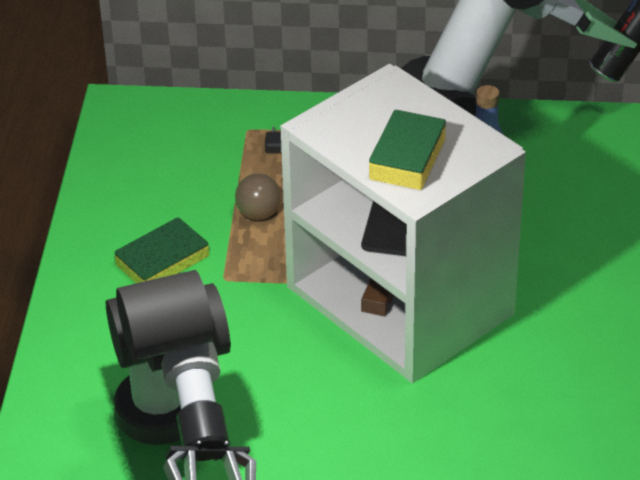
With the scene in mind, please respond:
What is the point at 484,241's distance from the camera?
8.394 feet

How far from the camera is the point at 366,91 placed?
8.576ft

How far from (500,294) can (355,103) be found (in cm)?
32.4

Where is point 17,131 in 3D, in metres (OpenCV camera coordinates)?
(-0.688, -0.247, 4.512)

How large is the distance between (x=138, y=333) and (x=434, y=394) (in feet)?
1.596

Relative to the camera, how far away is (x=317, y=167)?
2.638m

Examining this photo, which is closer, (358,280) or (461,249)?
(461,249)

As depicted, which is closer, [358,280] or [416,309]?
[416,309]

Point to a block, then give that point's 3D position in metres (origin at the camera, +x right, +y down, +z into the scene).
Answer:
(376, 299), at (0.076, 0.080, 2.678)

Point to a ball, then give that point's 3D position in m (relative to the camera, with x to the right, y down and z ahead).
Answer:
(257, 196), at (-0.089, -0.062, 2.815)

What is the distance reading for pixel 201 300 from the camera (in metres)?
2.305

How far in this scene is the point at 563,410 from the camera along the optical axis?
2577mm

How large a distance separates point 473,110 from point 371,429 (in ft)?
1.718

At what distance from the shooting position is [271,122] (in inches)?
119.17

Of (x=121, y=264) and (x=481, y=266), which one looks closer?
(x=481, y=266)

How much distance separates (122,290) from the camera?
231.1 cm

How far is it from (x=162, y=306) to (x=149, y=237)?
1.682 ft

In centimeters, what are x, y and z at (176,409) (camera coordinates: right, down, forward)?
(-18.4, 21.7, 254.3)

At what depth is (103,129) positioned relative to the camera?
9.913 ft
